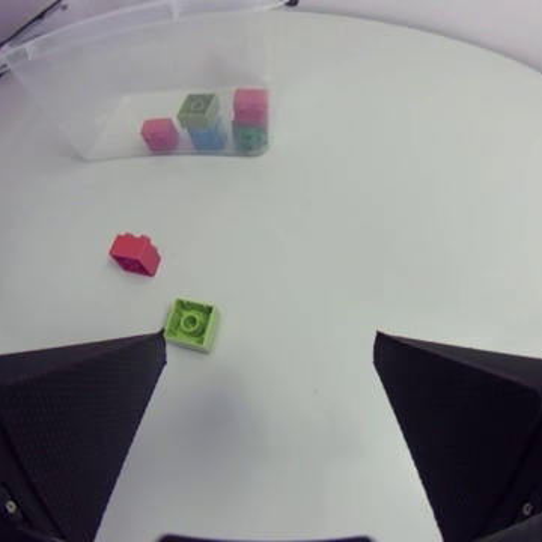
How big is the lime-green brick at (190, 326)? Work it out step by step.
True size ~ 3.4 cm
Edge pixels: (185, 346), (197, 302)
Apparent size = sqrt((197 - 185)**2 + (346 - 302)**2) = 46 px
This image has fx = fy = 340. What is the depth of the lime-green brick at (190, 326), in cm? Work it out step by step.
Depth = focal length * true size / apparent size = 340 * 3.4 / 46 = 25.1 cm
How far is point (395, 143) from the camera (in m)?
0.330
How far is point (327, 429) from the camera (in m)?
0.208
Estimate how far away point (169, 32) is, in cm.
19.9
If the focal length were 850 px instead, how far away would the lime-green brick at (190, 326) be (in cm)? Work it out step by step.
Depth = focal length * true size / apparent size = 850 * 3.4 / 46 = 62.8 cm
